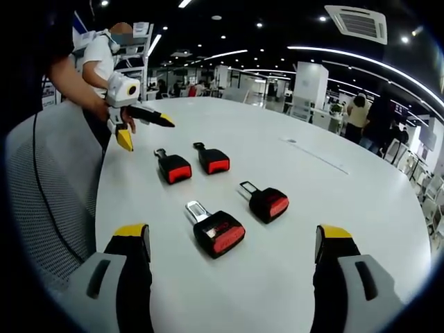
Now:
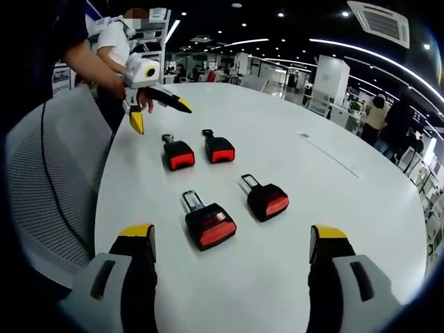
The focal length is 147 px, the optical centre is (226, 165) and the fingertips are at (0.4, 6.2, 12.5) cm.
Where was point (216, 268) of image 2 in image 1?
[228, 275]
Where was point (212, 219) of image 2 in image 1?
[221, 226]
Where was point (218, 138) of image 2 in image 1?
[210, 150]
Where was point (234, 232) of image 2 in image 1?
[243, 235]
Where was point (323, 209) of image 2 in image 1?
[320, 206]
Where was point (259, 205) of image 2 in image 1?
[260, 208]
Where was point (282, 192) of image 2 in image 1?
[282, 194]
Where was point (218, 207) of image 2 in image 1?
[224, 213]
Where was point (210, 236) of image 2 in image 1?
[222, 243]
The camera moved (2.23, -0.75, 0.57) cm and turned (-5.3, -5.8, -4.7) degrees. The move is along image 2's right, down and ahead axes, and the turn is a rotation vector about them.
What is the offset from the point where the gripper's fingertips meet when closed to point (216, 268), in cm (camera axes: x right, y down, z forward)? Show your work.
In image 1: (228, 275)
Lens distortion: too large to triangulate
Depth by eye ≈ 13.9 cm
Right of the camera ≈ -1.2 cm
Down from the camera ≈ 11.9 cm
Offset = (right, down, depth) - fingertips = (-1.2, 11.9, 13.9) - (0.4, 6.2, 12.5) = (-1.6, 5.7, 1.4) cm
Between the fingers? no
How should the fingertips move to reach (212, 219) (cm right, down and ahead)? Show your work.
In image 1: (221, 226)
Lens distortion: small
With the camera's turn undone = (221, 226) rotated by (5.3, 5.8, 4.7) degrees = (232, 211)
Disparity in x = 232 - 212 = 20 px
Pixels from centre = 232 - 226 = 6 px
Depth = (focal length · move right - pixels from centre · move ahead) / disparity = (147 · 2.23 - 6 · 0.57) / 20 = (327.81 - 3.42) / 20 = 324.39 / 20 = 16.2 cm
Right of the camera ≈ -1.6 cm
Down from the camera ≈ 6.3 cm
Offset = (right, down, depth) - fingertips = (-1.6, 6.3, 16.2) - (0.4, 6.2, 12.5) = (-2.0, 0.1, 3.7) cm
Between the fingers? no
